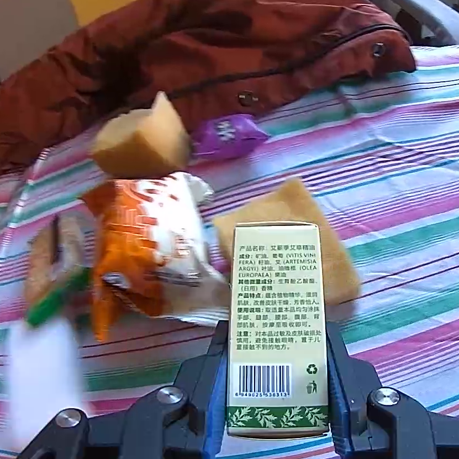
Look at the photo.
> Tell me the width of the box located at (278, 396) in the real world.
The box located at (278, 396) is approximately 29 mm in width.
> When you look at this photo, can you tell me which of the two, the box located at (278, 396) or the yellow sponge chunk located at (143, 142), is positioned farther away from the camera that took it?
Of the pair the box located at (278, 396) and the yellow sponge chunk located at (143, 142), the one farther out is the yellow sponge chunk.
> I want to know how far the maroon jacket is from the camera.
The maroon jacket sits 278 mm from the camera.
